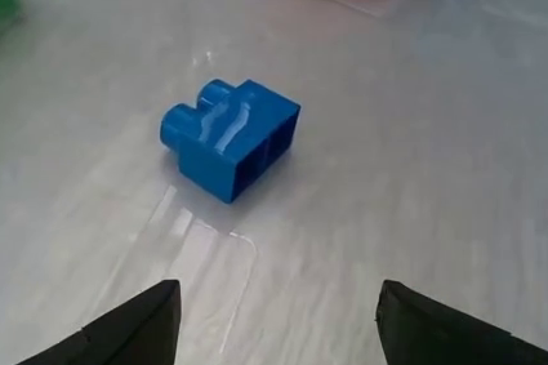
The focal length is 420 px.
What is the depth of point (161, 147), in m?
0.247
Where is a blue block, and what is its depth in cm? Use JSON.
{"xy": [228, 134], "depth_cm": 21.3}
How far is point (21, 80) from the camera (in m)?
0.272
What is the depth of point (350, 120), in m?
0.276
